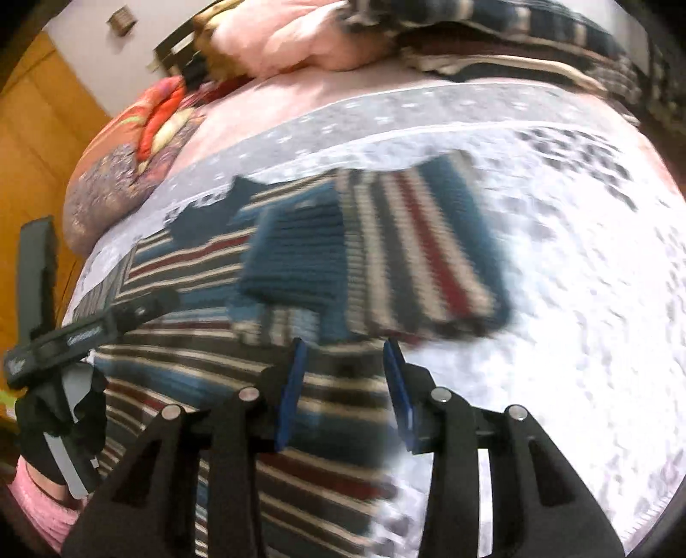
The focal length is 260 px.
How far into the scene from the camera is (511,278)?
0.166 m

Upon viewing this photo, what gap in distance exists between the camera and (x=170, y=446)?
0.162ft

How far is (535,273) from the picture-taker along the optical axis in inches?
6.29

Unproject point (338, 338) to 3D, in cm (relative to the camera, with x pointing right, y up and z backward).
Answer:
(-0.3, -3.8, -17.3)

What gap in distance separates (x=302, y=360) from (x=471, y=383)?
111mm

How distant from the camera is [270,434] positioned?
0.210 ft

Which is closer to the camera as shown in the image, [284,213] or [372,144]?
[284,213]

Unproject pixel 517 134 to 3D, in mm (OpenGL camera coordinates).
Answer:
(208, 175, -226)

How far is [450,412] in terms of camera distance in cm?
6.8

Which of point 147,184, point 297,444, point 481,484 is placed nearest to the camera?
point 481,484

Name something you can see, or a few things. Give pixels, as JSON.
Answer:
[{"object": "white patterned bed cover", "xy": [578, 300]}]

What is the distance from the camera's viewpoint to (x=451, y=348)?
0.530ft

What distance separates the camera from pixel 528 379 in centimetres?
13.2

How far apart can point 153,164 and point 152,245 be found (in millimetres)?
374

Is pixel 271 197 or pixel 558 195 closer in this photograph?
pixel 558 195

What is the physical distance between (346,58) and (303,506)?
28.75 inches

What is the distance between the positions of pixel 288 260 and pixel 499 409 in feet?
0.632

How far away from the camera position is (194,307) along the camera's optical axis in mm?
257
